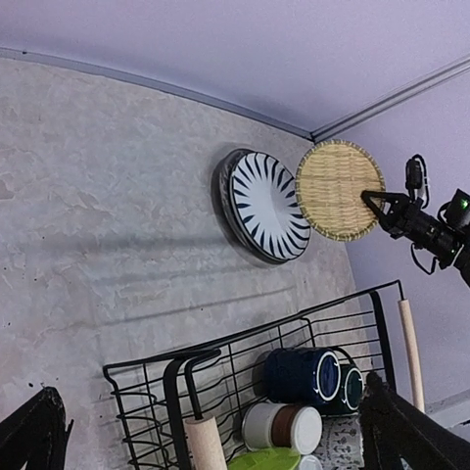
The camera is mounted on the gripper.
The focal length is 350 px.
To be in line with the dark blue mug at <300, 374>, the fingertips should slide 125 mm right.
The fingertips would come level with the dark blue mug at <300, 374> after a forward move of 239 mm.
